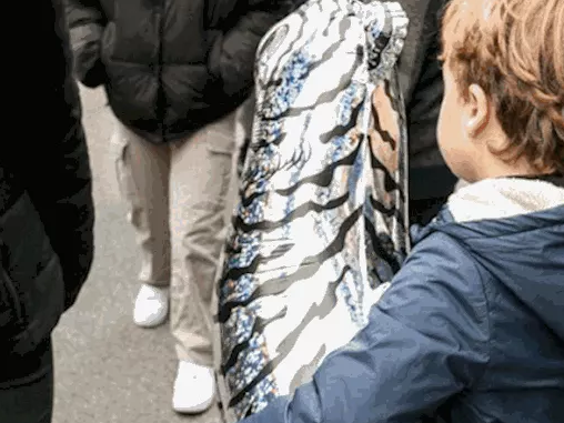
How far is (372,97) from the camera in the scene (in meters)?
1.36

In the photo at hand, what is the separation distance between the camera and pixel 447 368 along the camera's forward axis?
3.25 ft

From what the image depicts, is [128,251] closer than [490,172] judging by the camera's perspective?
No

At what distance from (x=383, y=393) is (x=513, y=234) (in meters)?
0.24

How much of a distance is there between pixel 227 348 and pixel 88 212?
0.39m

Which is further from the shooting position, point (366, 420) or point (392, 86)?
point (392, 86)

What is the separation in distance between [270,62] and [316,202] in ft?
0.89

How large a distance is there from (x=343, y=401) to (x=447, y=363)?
128 mm

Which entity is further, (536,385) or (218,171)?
(218,171)

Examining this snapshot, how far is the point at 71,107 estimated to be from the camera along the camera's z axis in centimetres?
140

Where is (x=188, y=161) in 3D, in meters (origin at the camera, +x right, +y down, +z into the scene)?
(-0.28, -0.15, 2.69)

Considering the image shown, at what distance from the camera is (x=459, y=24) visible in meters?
1.13

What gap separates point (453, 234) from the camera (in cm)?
104

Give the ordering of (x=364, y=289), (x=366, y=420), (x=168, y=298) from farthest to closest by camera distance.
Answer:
(x=168, y=298) → (x=364, y=289) → (x=366, y=420)

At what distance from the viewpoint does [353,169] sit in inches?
51.6

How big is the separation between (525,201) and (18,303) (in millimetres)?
714

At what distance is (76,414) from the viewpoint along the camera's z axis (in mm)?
2778

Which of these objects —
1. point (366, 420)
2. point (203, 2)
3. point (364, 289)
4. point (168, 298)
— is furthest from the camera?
point (168, 298)

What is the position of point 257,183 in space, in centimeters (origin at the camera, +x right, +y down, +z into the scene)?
(-4, -4, 135)

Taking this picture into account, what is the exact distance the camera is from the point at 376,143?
1364 mm

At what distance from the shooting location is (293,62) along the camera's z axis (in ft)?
4.49

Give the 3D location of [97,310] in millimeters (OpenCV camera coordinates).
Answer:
(-705, 381, 3372)

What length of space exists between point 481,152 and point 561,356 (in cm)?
28
